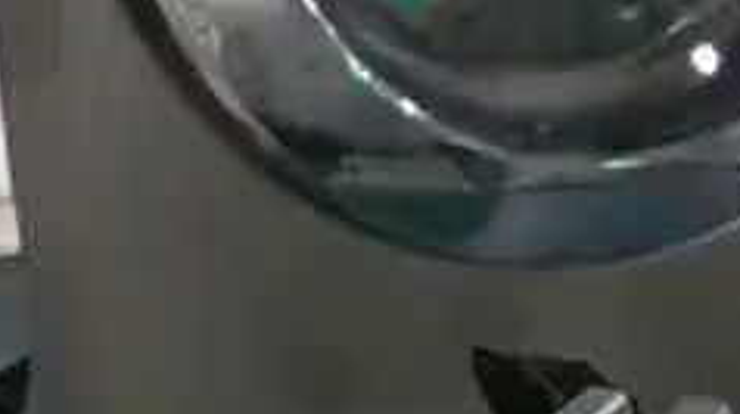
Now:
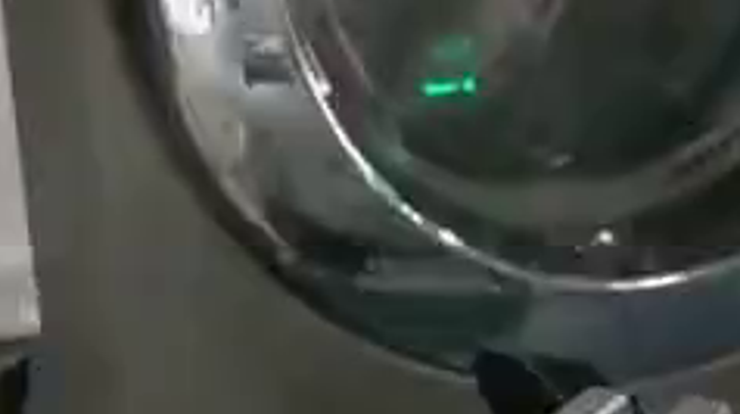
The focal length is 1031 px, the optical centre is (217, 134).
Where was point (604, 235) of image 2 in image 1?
[581, 115]
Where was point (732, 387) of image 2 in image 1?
[699, 273]
